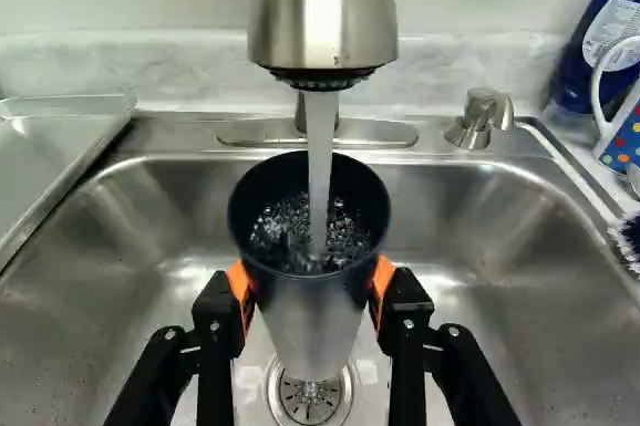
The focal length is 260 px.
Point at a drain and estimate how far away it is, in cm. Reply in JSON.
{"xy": [310, 409], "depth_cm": 33.6}
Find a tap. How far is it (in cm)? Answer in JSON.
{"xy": [489, 106], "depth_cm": 28.2}
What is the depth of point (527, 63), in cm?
34.6
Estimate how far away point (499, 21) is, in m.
0.337
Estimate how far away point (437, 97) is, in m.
0.382
